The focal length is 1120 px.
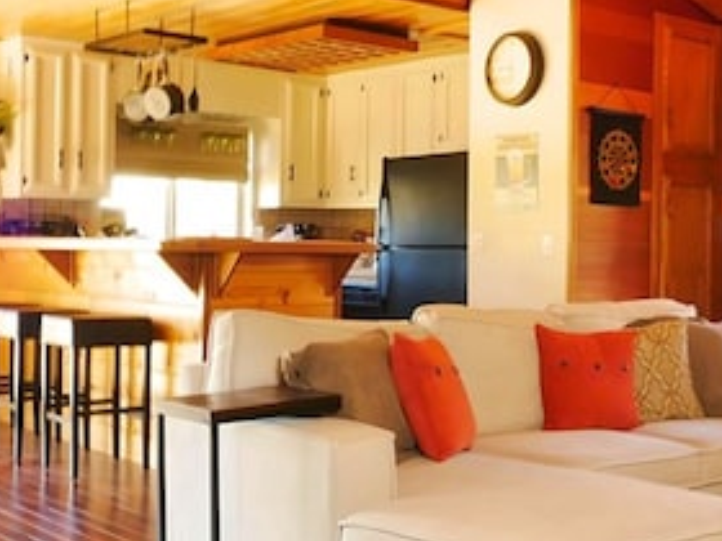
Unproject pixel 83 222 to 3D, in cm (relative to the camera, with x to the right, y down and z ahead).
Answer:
(-186, -33, 790)

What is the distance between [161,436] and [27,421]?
3888mm

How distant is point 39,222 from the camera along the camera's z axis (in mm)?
7671

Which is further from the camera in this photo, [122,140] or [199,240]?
[122,140]

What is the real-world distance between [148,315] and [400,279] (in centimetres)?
192

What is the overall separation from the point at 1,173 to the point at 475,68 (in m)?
3.40

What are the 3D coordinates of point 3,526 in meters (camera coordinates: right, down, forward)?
(-1.36, 0.99, 4.54)

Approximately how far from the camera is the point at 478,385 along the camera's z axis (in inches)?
153

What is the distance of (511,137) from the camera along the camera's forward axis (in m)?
5.69

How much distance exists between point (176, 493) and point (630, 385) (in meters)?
1.66

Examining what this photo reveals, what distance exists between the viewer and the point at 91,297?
635 cm

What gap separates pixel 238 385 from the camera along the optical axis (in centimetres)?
338

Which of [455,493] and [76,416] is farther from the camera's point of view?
[76,416]

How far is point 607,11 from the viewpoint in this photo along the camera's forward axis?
550 centimetres

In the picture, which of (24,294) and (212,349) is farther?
(24,294)

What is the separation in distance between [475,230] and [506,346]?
1.94 metres

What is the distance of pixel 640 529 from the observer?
8.54 feet

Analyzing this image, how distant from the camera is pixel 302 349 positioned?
3372 mm

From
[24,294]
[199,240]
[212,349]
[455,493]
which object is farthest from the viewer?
[24,294]

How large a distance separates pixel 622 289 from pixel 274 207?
145 inches

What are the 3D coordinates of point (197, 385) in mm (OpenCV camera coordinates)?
(-513, 364, 3656)

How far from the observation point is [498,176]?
5756 millimetres

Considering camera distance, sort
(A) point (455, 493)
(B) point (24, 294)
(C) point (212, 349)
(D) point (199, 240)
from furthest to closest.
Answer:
(B) point (24, 294)
(D) point (199, 240)
(C) point (212, 349)
(A) point (455, 493)
